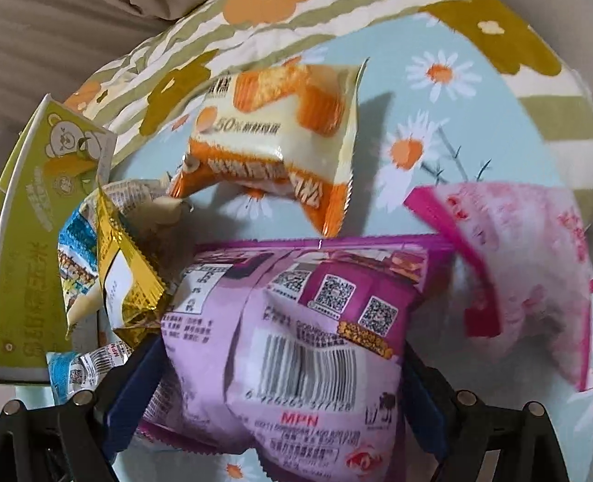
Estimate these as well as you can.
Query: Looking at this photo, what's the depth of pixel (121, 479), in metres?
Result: 0.166 m.
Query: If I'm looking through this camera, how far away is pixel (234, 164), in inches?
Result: 5.3 in.
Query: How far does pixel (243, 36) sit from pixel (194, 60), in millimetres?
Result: 145 mm.
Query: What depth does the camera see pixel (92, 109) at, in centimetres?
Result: 76.5 cm.
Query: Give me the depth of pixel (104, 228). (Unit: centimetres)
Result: 10.5 cm.
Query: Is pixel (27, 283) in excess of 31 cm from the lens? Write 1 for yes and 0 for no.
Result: 0
